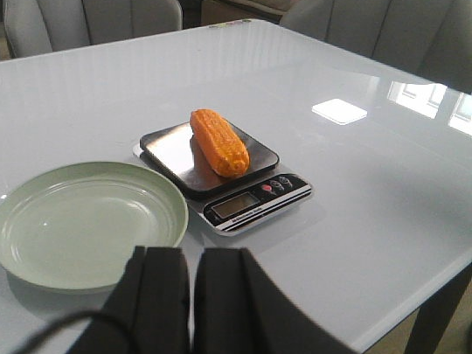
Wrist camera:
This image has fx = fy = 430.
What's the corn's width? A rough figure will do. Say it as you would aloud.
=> forty-four millimetres
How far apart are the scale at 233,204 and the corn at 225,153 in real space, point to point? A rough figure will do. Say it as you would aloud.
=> fifty-eight millimetres
